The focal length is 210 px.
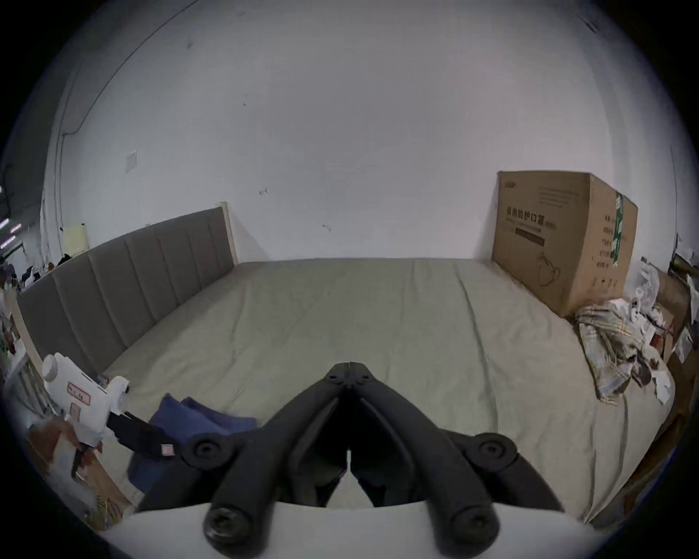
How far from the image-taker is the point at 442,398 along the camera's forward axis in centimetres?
31.4

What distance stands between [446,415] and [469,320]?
1.051ft

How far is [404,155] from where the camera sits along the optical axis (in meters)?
0.85

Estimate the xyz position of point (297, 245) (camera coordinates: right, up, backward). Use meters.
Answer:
(-0.282, 0.189, -1.088)

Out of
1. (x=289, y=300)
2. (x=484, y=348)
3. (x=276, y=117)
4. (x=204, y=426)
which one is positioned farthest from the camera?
(x=276, y=117)

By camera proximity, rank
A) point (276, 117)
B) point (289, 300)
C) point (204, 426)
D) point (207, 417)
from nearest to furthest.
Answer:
1. point (204, 426)
2. point (207, 417)
3. point (289, 300)
4. point (276, 117)

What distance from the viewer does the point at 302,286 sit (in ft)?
2.58

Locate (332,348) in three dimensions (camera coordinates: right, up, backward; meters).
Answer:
(-0.039, -0.160, -0.464)

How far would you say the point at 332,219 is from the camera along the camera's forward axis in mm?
1015

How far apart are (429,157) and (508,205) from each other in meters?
0.46

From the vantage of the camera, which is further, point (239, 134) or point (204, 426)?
point (239, 134)

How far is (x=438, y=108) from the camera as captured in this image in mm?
716

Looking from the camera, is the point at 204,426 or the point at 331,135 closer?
the point at 204,426

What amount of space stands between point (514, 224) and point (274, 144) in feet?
4.08

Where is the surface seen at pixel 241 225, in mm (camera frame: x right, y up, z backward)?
(-620, 312, -1063)

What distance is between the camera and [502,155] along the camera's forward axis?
0.76 metres

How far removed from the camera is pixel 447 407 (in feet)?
0.97

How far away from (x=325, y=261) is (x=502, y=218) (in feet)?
3.16

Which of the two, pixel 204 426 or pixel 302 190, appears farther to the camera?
pixel 302 190

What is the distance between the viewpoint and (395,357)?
0.43 meters

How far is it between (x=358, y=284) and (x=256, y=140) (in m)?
0.91

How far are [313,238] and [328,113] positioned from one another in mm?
651

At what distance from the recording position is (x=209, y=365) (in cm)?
39.9
